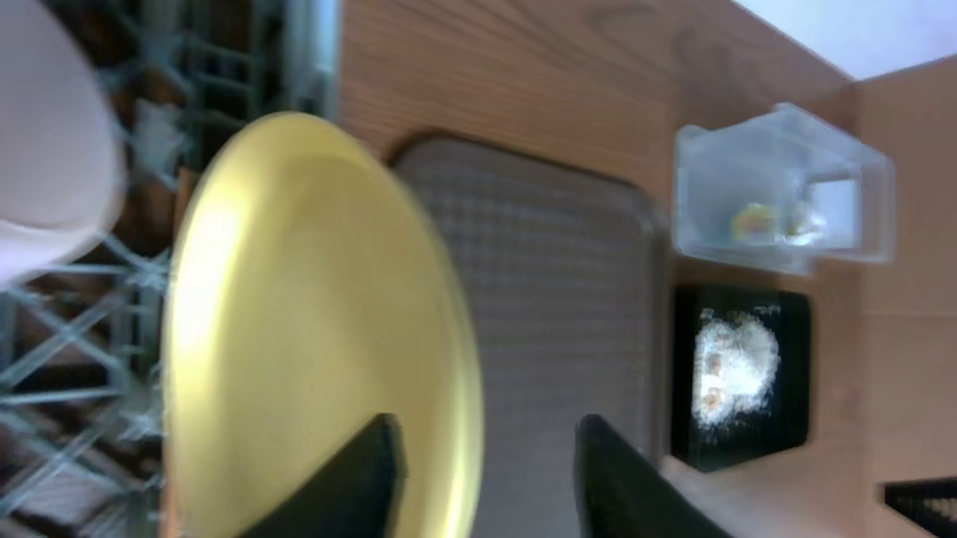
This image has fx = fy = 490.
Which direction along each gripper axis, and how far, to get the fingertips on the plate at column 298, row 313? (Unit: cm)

left: 7.6 / down: 3.3 / forward: 10.3

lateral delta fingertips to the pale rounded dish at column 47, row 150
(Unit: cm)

left: 13.9

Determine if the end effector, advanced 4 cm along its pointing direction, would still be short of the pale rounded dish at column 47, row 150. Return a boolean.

True

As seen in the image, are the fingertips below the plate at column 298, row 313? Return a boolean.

True

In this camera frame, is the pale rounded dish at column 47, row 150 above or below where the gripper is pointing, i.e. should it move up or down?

up

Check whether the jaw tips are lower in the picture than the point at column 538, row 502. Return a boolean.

False

